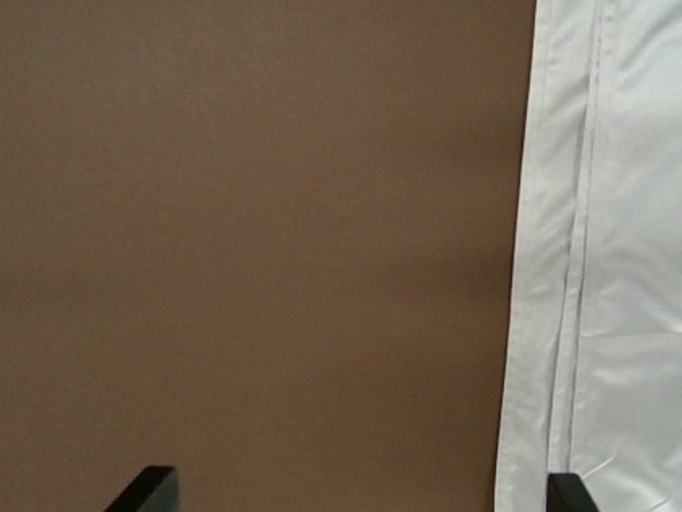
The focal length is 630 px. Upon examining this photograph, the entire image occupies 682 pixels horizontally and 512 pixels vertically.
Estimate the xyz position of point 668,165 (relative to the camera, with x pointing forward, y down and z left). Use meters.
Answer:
(0.443, -0.067, -0.243)

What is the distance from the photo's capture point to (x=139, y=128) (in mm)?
474

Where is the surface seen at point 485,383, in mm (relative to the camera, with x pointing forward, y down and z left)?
(501, 104, -118)

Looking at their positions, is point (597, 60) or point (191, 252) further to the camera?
point (191, 252)

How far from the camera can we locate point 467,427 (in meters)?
0.512

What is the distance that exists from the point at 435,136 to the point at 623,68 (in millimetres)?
141

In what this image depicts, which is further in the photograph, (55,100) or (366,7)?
(55,100)

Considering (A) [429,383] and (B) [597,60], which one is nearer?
(B) [597,60]

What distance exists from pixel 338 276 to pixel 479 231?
114 mm

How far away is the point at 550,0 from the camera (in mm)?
423

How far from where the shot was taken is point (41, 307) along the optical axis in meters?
0.517

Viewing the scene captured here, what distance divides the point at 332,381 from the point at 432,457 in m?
0.109

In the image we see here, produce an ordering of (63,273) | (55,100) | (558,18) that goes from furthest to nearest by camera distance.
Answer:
(63,273) > (55,100) > (558,18)

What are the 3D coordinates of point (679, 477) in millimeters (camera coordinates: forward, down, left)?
(506, 190, -290)

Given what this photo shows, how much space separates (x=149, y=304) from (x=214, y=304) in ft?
0.168

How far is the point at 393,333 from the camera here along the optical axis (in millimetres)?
497

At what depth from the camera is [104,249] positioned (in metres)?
0.500

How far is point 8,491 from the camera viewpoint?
56.4cm

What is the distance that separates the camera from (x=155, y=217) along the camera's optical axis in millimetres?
490

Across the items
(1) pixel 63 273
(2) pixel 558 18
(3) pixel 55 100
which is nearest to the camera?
(2) pixel 558 18

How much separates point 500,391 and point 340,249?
176 millimetres

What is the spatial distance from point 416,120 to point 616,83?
14.6 centimetres

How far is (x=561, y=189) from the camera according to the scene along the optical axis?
0.455 meters
